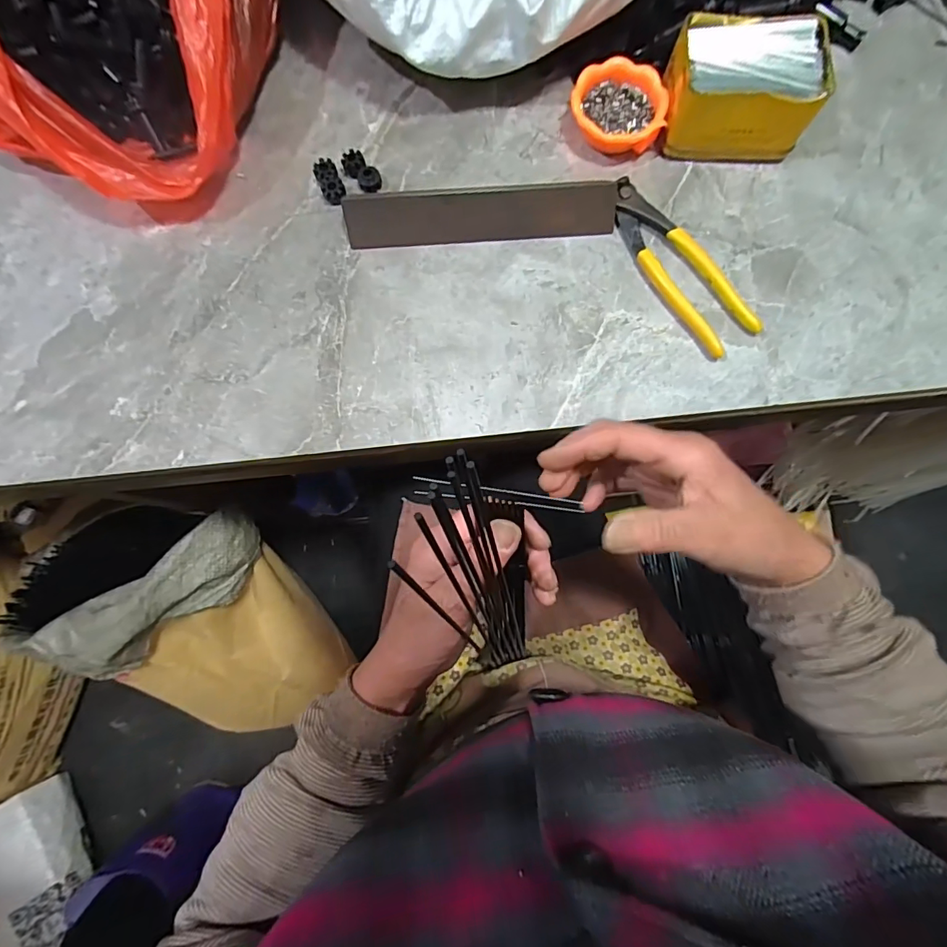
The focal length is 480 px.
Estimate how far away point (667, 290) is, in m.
0.377
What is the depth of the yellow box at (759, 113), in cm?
38.6
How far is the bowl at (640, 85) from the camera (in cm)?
40.2
